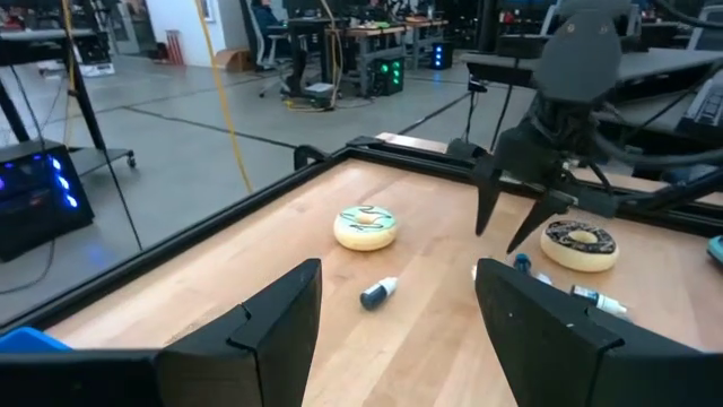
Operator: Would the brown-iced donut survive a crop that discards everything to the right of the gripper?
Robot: no
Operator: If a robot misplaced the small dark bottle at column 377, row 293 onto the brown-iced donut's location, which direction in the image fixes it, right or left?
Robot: left
